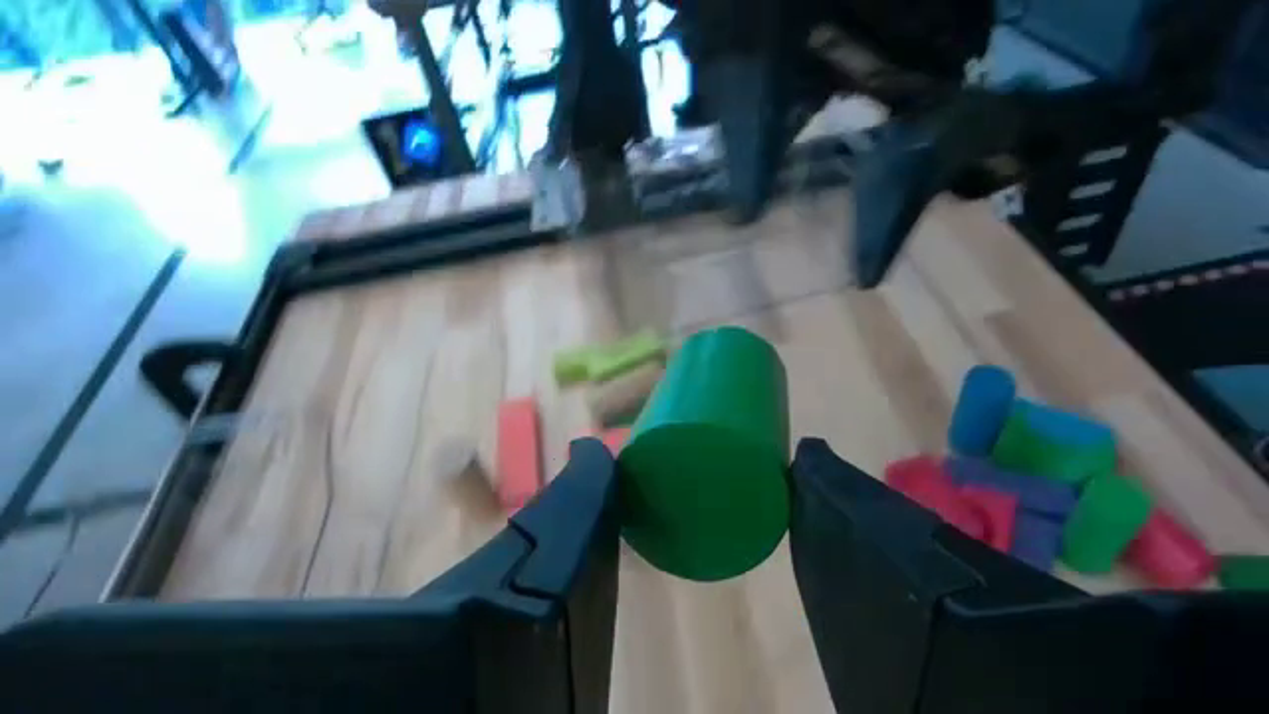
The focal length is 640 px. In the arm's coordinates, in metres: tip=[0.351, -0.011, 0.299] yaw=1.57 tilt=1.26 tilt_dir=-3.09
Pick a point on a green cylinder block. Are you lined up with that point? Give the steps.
Green cylinder block: at (704, 467)
Spot straight below the gripper: (700, 475)
Error right in the image ≈ 0.002 m
Error up in the image ≈ -0.005 m
Image right, in the arm's axes = (cos(yaw), sin(yaw)) = (cos(1.57), sin(1.57)) = (0.001, 1.000)
Image up, in the arm's axes = (-sin(yaw), cos(yaw)) = (-1.000, 0.001)
Move = error right × image right + error up × image up = 0.002 × (0.001, 1.000) + (-0.005) × (-1.000, 0.001) = (0.005, 0.002) m
New position = tip + move = (0.351, -0.011) + (0.005, 0.002) = (0.356, -0.009) m
Distance to move = √(0.005² + 0.002²) = 0.005 m
Lined up (within 0.02 m)? 0.005 < 0.02, so yes
